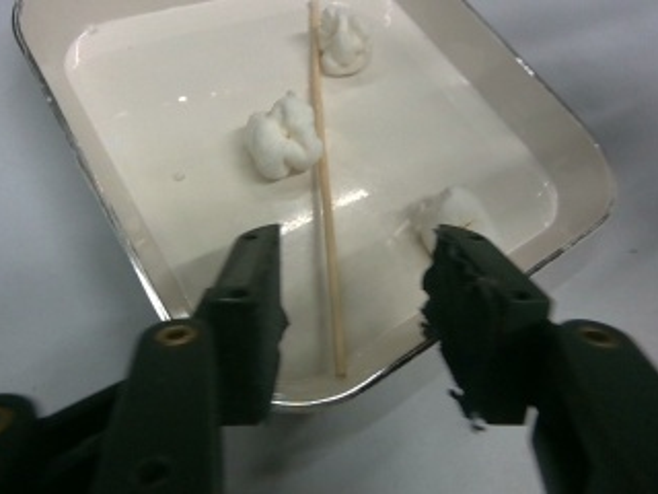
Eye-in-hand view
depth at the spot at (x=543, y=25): 0.215 m
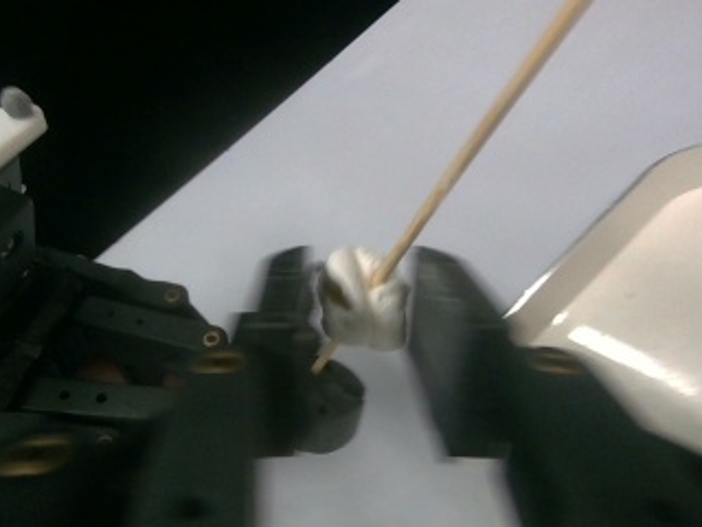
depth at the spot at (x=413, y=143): 0.311 m
